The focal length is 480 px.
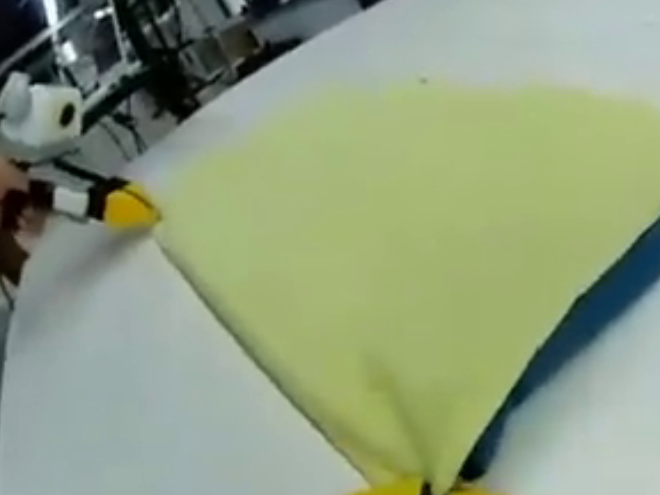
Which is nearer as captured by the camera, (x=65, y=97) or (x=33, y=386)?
(x=33, y=386)

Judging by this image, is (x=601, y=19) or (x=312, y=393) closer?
(x=312, y=393)

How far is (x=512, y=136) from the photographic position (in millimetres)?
236

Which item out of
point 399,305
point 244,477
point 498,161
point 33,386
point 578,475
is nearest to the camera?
point 578,475

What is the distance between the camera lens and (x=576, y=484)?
0.100m

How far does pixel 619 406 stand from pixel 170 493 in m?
0.162

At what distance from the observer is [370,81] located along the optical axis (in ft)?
1.467

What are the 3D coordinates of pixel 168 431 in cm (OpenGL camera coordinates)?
(-7.4, -7.9, -19.4)

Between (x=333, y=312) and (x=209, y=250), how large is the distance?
138 mm

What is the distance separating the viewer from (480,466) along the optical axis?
11.6 centimetres

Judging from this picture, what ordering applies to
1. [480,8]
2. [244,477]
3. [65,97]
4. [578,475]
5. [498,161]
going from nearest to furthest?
[578,475] < [244,477] < [498,161] < [65,97] < [480,8]

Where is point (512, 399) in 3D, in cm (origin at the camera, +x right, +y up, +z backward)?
(5.2, -4.5, -12.9)

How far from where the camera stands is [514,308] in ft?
0.489

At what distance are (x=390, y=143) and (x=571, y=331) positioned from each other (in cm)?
19.0

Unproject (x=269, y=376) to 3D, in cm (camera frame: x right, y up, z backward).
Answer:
(-2.6, -5.2, -19.1)

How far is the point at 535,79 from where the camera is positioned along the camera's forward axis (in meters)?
0.291

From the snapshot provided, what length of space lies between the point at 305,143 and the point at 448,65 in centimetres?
14.0

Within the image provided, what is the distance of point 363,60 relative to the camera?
1.744 feet

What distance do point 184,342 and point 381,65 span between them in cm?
36.0

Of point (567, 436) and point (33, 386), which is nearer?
point (567, 436)

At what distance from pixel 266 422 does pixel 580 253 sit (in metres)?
0.129

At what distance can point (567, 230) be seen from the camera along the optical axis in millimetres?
164

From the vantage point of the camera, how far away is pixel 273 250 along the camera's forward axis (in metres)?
0.264
